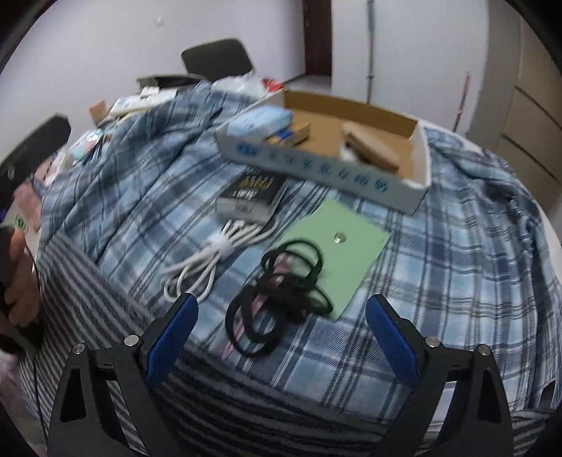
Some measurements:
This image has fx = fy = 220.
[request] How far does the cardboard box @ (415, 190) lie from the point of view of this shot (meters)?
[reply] ~0.165 m
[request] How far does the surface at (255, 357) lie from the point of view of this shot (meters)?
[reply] ~0.126 m
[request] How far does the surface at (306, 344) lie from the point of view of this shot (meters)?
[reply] ~0.131 m
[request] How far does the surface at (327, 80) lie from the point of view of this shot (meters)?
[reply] ~3.006 m
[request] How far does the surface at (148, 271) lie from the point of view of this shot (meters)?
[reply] ~0.171 m
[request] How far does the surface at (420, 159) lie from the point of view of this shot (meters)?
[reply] ~0.208 m
